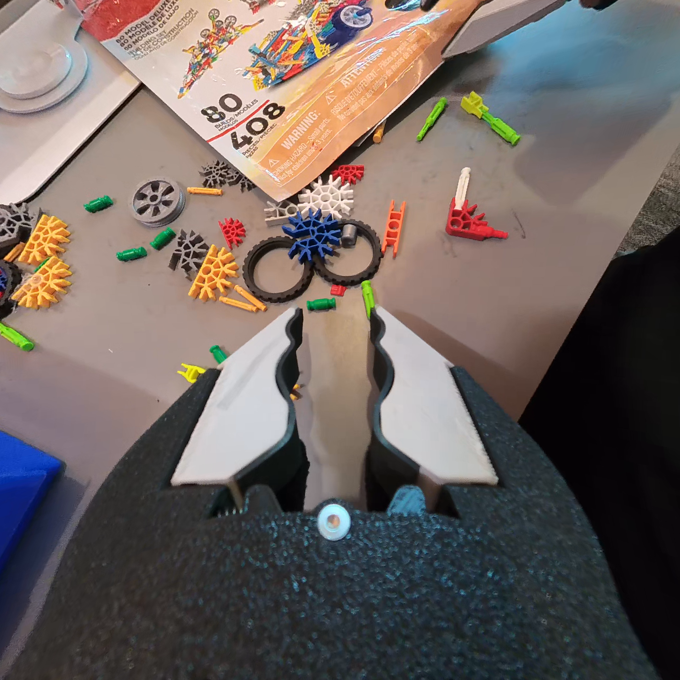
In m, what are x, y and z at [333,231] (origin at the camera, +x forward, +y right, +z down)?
(0.175, -0.004, -0.067)

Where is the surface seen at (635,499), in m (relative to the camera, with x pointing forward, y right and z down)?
(0.133, 0.138, 0.074)

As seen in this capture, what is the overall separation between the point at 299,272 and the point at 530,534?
16.6cm

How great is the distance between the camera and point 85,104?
0.23m

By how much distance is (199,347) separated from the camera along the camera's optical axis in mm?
177

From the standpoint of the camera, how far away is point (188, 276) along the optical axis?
18.7 cm

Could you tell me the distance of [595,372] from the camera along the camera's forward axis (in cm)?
15.7

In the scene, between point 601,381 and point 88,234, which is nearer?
point 601,381

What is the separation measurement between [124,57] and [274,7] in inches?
5.22

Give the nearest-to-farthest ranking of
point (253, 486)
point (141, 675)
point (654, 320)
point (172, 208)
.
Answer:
point (141, 675) → point (253, 486) → point (654, 320) → point (172, 208)

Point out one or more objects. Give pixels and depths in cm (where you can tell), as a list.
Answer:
- blue connector (312, 235): 17.6 cm
- grey table (460, 349): 16.4 cm
- dark green short rod (321, 304): 17.2 cm
- yellow connector (294, 397)
- light green rod (367, 294): 17.1 cm
- grey wheel (158, 202): 20.1 cm

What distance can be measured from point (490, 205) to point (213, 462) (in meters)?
0.21

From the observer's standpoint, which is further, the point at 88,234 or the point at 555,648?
the point at 88,234

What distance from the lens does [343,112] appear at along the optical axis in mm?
198

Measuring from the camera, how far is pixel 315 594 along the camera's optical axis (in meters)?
0.04

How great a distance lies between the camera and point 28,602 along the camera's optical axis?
0.15 meters

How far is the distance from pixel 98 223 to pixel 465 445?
0.27 m

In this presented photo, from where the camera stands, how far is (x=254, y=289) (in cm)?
17.6
